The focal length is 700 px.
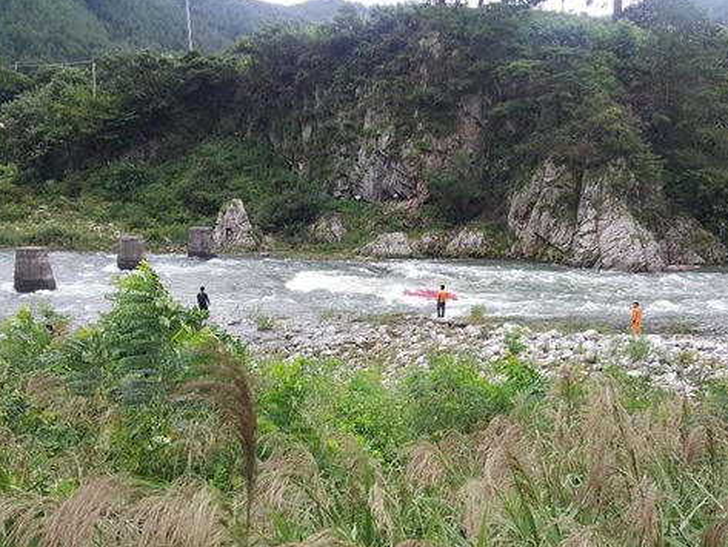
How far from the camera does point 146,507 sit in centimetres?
353

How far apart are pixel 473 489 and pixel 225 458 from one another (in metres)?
1.94

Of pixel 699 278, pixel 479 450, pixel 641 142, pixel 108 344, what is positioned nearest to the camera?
pixel 479 450

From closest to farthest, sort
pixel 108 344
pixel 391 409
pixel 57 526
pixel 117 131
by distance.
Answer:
pixel 57 526 → pixel 108 344 → pixel 391 409 → pixel 117 131

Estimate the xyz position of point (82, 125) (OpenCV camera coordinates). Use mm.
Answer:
(-21368, -11245, 54854)

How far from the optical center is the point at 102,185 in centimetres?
5403

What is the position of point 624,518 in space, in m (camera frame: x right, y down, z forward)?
(1.38, 1.30, 3.66)

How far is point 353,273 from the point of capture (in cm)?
3181

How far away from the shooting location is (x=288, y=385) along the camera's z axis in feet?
21.5

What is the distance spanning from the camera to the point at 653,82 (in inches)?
1603

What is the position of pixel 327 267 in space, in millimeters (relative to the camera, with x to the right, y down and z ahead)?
(-1758, -296, 34013)

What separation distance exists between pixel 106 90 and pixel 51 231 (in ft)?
64.4

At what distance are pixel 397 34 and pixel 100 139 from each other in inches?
969

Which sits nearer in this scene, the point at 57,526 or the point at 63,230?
the point at 57,526

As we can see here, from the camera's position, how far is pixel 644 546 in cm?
339

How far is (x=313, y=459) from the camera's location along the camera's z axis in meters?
4.70

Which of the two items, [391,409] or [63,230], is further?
[63,230]

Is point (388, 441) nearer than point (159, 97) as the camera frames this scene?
Yes

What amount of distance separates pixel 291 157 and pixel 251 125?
18.9ft

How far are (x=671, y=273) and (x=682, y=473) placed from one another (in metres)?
29.4

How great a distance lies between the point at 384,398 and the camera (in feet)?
29.9

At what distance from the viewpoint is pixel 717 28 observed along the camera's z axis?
4439cm

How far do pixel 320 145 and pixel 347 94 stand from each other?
4039 millimetres
